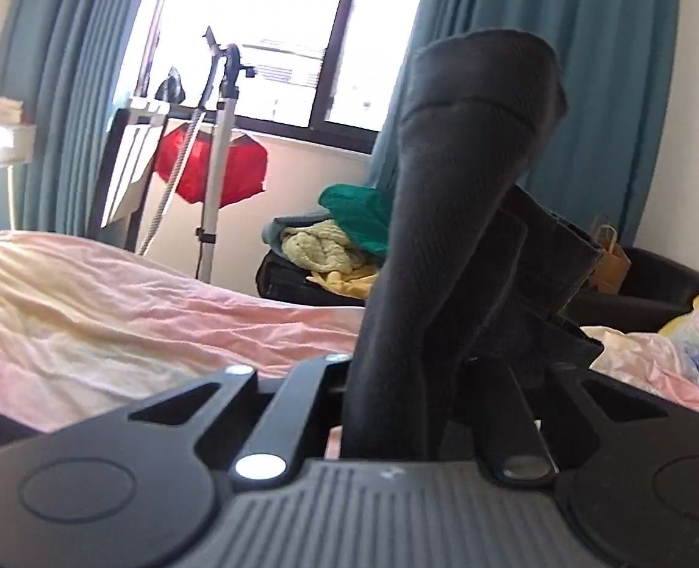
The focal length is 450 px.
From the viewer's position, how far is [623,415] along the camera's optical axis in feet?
0.234

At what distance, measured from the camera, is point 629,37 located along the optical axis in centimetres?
157.2

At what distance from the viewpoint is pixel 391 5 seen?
1716mm

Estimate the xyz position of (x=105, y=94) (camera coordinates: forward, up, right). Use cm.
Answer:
(162.8, 76.6, -106.7)

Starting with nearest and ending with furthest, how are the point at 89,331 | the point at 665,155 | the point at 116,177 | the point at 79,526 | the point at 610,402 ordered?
the point at 79,526 → the point at 610,402 → the point at 89,331 → the point at 116,177 → the point at 665,155

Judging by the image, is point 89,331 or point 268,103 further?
point 268,103

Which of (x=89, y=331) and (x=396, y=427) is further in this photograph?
(x=89, y=331)

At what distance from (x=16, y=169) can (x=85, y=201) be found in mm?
425

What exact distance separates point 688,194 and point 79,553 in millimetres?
2142

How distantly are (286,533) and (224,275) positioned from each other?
2.025 metres

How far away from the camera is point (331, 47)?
1.794 metres

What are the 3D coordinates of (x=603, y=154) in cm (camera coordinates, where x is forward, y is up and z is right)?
(178.8, 57.5, 115.6)

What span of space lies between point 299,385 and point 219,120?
1.286 meters

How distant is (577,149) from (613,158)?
207 millimetres

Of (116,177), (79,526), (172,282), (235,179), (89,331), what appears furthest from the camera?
(235,179)

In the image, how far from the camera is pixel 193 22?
1.795m

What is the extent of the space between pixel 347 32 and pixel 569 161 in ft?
3.762

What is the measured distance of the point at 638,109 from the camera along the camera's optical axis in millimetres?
1705

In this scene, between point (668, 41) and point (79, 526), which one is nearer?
point (79, 526)

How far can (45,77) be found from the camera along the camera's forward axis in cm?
158.1

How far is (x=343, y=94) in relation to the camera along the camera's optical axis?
6.202 feet

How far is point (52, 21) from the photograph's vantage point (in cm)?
151.7

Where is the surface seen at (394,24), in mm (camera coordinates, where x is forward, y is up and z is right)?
(1744, 1119, 176)
